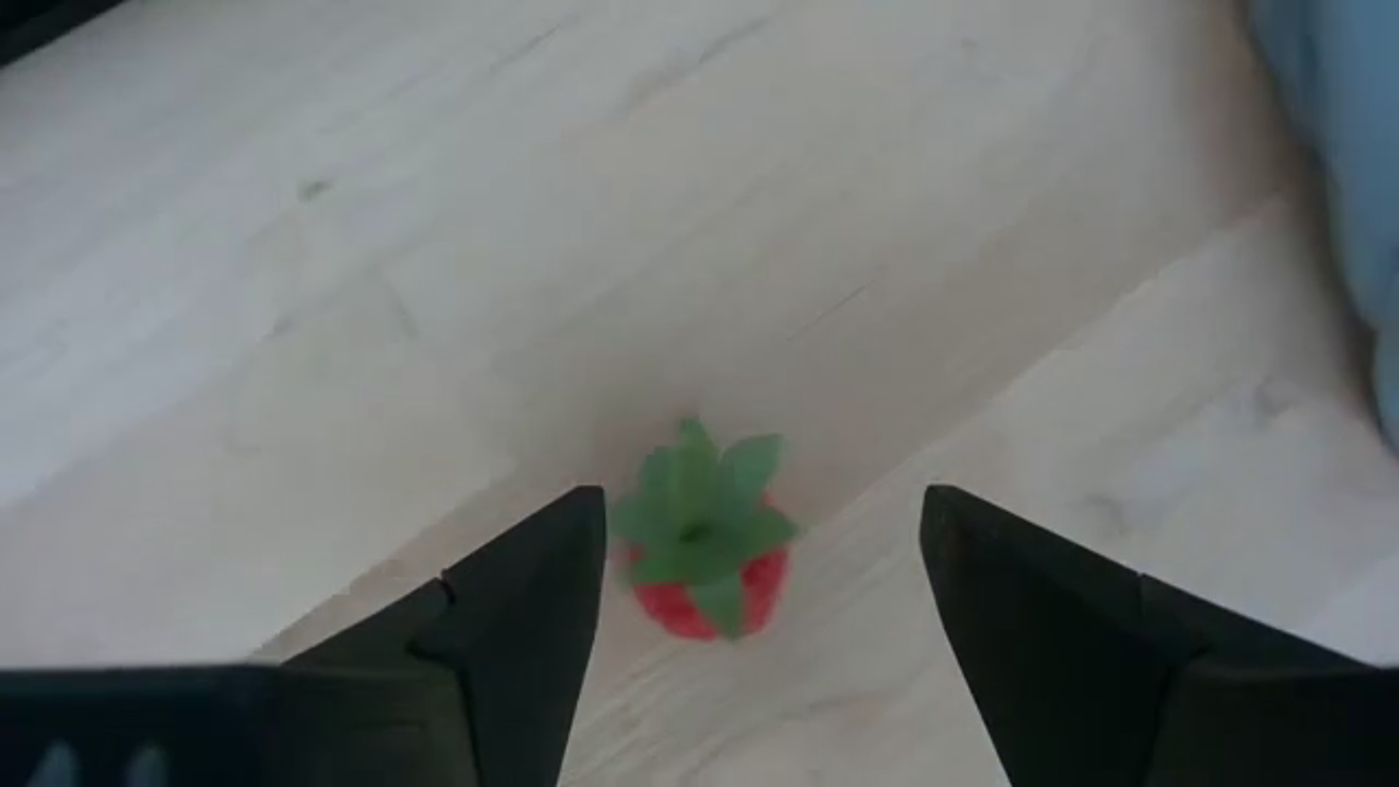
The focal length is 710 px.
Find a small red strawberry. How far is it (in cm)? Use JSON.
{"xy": [704, 554], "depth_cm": 13.6}
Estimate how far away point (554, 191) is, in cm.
14.4
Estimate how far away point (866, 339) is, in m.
0.155
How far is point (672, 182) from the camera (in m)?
0.147
